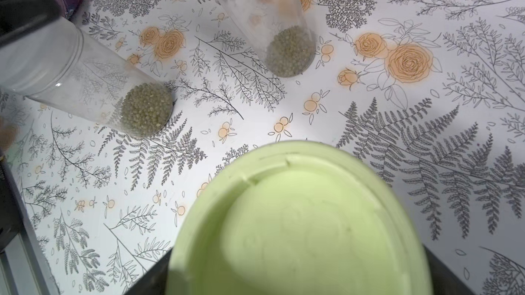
If you scatter-plot the objects' pixel coordinates on matplotlib's default y-up axes without inverting them, which of the green lid or the short jar is plotted higher? -> The green lid
If this photo is mirrored horizontally, which side of the green lid will the short jar be on, left or right? -> Right
Would the short jar need a longer hook than the green lid to pull it in to the camera? -> Yes
Are both of these false from the camera's view: 'the short jar is right of the gripper' and 'the gripper is left of the short jar'? -> Yes
If a depth cutoff kept only the closer of the green lid and the short jar, would the green lid be cut out? -> No
